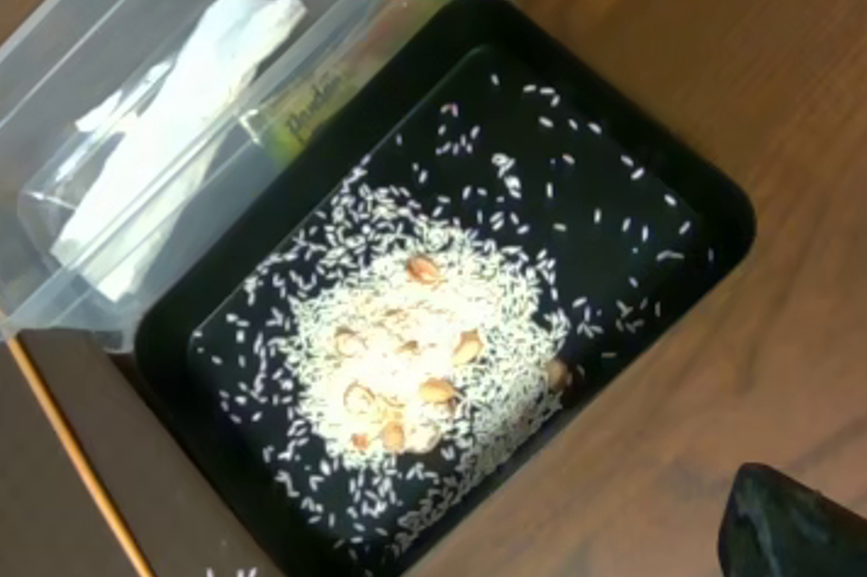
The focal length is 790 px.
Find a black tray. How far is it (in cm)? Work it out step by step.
Location: (651, 208)
Edge pixels: (215, 487), (627, 101)
Apparent span = √((627 - 215)² + (487 - 101)²) = 565 px
Real span ≈ 28.8 cm
Depth = focal length · real span / apparent span = 790 · 28.8 / 565 = 40.3 cm
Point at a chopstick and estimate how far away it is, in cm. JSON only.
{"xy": [28, 363], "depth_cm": 49.1}
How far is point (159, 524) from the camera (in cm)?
44.2
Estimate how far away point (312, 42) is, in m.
0.381
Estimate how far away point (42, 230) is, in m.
0.487
